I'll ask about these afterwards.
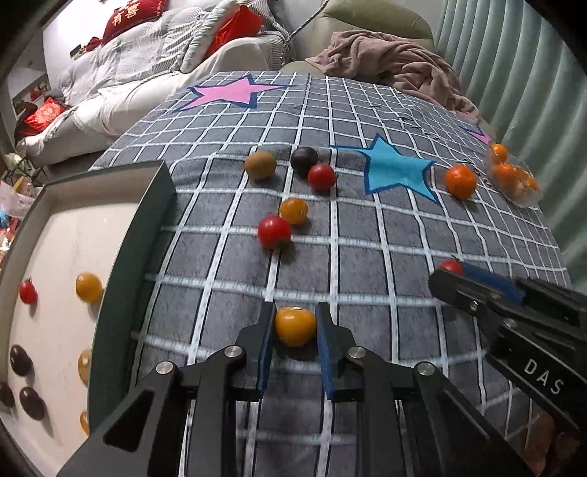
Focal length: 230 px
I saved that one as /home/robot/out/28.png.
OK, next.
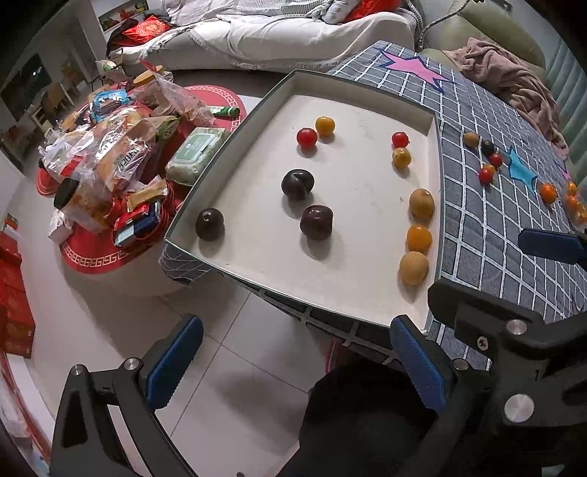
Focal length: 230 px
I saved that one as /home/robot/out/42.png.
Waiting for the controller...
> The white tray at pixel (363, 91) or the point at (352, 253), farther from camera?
I'd go with the white tray at pixel (363, 91).
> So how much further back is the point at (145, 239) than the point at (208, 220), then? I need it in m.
Depth difference is 0.196 m.
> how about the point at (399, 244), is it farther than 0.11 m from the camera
yes
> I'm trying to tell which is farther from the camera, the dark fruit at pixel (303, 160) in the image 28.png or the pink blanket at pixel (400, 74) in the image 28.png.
The pink blanket is further away.
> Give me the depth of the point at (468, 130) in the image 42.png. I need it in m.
Somewhere near 0.260 m.
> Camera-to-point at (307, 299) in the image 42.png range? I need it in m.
Looks like 0.173 m.
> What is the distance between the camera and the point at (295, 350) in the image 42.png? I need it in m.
Estimated at 0.676 m.
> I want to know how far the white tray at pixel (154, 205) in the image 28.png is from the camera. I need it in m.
About 0.149 m.
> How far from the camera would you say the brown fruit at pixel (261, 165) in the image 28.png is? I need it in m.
Depth: 0.177 m.
